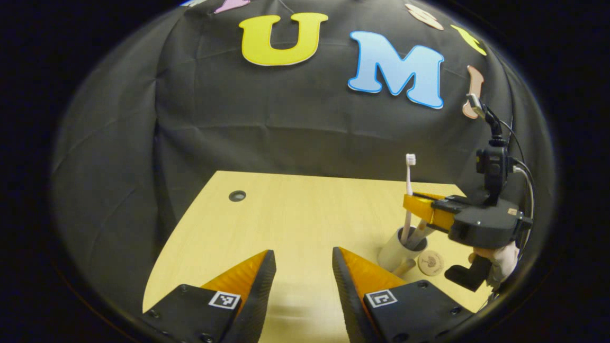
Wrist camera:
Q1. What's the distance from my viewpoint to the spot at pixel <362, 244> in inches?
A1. 14.1 inches

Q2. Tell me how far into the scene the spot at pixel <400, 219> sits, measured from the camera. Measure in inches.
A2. 17.4 inches

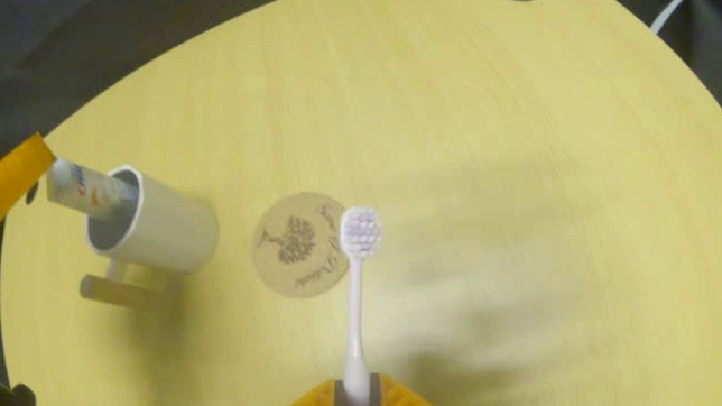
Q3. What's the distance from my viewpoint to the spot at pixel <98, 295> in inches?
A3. 8.7 inches

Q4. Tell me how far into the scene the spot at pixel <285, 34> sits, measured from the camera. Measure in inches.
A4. 17.0 inches

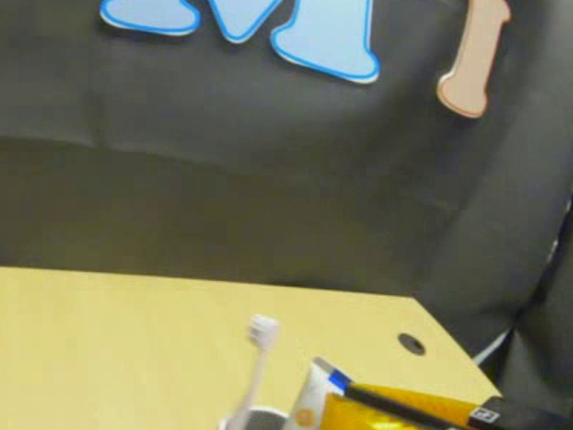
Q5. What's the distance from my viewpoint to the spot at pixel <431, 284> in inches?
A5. 38.6 inches

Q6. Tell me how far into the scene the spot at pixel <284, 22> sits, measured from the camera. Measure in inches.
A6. 24.5 inches

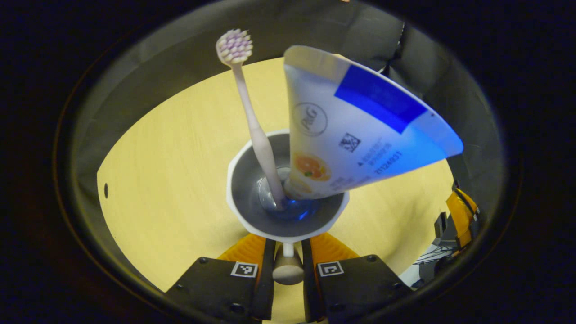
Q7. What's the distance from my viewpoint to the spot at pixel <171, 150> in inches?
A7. 9.0 inches

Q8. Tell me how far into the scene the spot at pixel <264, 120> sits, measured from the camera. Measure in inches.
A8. 10.4 inches

